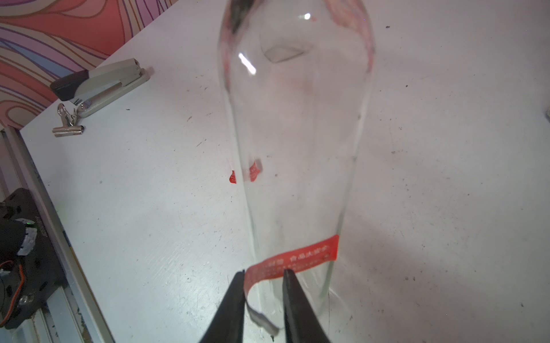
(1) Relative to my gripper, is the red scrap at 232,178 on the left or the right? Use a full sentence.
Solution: Compared with the jaws, the red scrap at 232,178 is off to the left.
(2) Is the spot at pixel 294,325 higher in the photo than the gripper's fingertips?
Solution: No.
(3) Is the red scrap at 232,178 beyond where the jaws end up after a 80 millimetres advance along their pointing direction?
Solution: Yes
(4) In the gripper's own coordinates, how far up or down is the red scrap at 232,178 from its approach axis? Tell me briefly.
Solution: The gripper should go 37 millimetres down.
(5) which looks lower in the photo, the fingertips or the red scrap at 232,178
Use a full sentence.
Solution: The fingertips are lower in the photo.
